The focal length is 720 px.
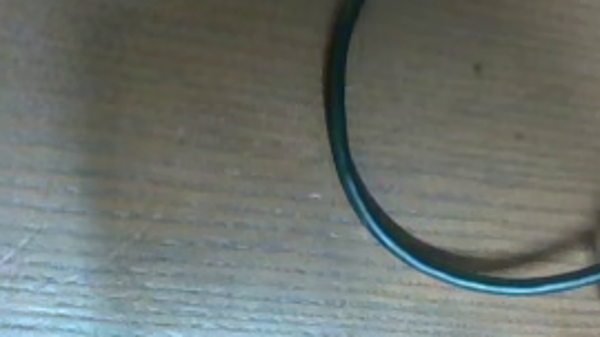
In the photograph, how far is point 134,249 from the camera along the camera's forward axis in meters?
0.183

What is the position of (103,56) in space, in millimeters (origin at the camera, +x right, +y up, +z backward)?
(-45, 27, -181)

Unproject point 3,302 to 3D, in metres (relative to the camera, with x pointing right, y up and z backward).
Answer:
(-0.066, -0.030, -0.180)

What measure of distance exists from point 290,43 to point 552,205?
8.5 centimetres

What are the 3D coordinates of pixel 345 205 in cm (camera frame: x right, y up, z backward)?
(1.2, -0.9, -18.9)

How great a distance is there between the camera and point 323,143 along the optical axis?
0.187m

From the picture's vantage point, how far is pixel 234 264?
7.31 inches

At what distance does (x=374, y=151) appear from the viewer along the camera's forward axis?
0.620 ft

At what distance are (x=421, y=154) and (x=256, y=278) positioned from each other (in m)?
0.053

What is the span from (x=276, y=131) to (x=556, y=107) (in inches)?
3.08

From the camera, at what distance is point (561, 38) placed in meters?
0.195

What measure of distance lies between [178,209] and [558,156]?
0.336 ft

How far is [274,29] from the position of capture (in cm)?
18.5

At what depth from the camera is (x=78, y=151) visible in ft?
0.594

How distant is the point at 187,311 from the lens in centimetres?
18.4

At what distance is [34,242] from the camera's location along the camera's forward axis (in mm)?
180

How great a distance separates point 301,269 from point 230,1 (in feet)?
0.228

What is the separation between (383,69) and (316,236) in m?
0.047
